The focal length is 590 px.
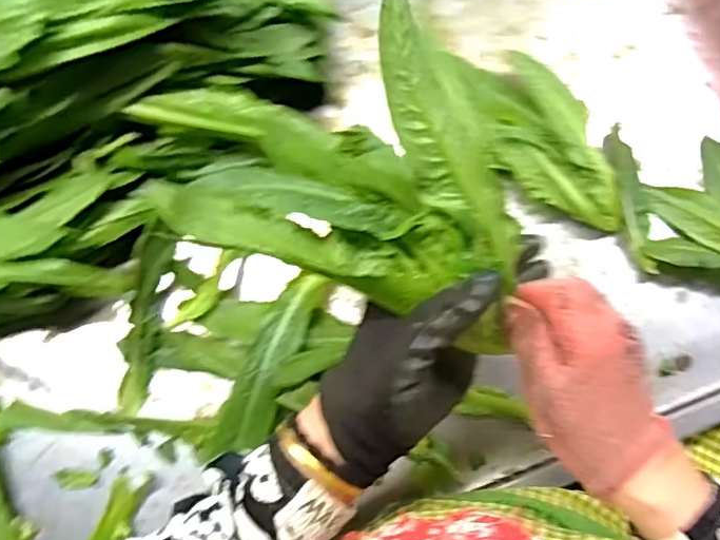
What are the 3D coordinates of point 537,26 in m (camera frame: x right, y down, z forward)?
(0.158, -0.208, 0.522)

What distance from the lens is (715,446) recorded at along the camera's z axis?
1.481 ft

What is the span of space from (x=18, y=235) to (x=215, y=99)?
167 millimetres

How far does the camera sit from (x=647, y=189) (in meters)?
0.48

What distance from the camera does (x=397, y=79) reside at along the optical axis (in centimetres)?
30.5

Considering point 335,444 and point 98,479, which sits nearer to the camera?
point 335,444

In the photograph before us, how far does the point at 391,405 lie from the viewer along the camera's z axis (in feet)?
1.03

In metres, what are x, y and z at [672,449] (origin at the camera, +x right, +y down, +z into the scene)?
(0.171, 0.098, 0.287)

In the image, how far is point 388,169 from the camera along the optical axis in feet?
1.07

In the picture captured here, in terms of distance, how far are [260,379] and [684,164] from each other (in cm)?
40.2

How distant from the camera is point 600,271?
0.49 m

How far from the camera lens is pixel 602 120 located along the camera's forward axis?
0.51 meters

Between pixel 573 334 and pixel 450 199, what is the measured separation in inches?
3.88

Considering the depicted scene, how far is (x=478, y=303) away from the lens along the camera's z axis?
11.93 inches

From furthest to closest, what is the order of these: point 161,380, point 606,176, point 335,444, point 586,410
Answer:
point 161,380 → point 606,176 → point 335,444 → point 586,410

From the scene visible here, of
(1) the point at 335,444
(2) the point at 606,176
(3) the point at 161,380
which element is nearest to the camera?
(1) the point at 335,444

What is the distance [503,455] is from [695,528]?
0.701 ft

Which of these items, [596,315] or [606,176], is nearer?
[596,315]

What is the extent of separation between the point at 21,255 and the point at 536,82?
409mm

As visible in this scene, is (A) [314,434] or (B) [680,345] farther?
(B) [680,345]

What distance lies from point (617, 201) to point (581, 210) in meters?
0.04

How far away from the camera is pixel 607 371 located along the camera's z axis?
0.927ft

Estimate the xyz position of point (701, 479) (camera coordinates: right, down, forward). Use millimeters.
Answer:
(191, 116, 288)
